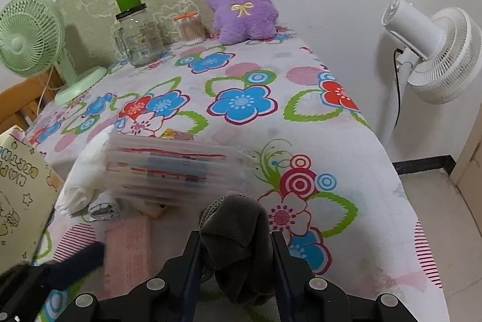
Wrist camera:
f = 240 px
the dark grey knitted cloth at x=234, y=226 aperture needed = 3 cm
estimated depth of the dark grey knitted cloth at x=234, y=226 = 10 cm
